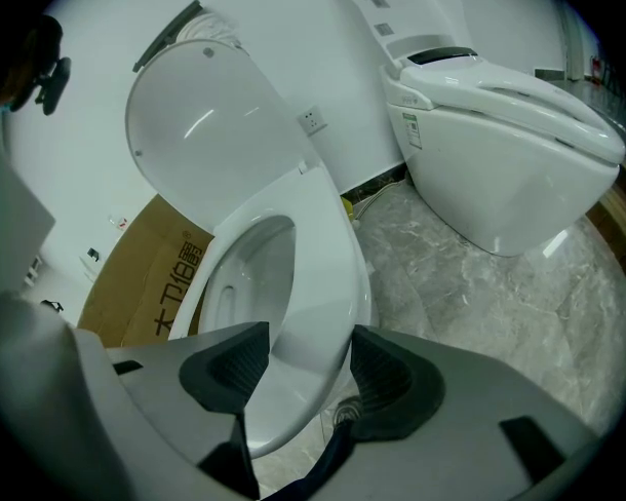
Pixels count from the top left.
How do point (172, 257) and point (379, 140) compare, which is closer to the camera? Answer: point (172, 257)
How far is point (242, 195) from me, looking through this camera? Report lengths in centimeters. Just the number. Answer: 33.3
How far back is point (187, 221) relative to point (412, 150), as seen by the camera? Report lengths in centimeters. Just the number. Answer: 11.6
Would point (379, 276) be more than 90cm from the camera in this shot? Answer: No.
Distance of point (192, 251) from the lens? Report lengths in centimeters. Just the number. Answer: 49.1
